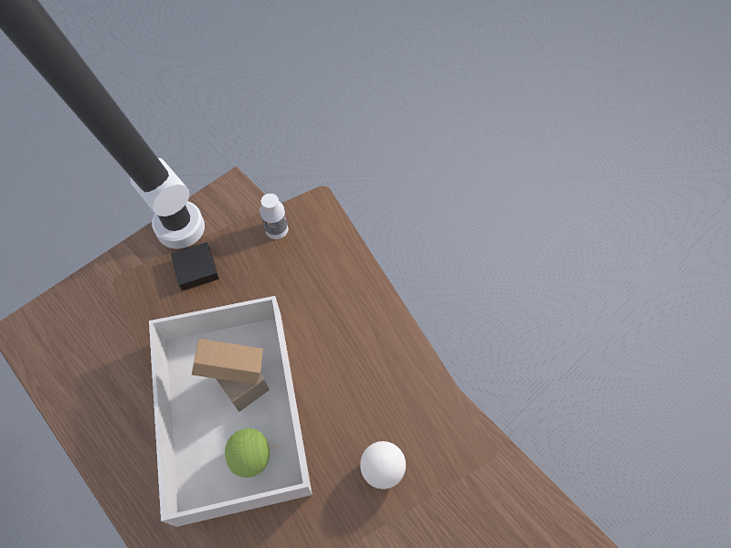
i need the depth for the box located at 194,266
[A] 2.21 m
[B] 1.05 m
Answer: B
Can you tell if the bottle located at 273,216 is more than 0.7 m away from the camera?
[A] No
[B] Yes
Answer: B
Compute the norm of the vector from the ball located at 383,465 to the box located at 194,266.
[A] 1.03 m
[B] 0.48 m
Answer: B
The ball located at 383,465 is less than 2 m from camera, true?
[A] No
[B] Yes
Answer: B
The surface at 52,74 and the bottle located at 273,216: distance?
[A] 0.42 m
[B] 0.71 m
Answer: A
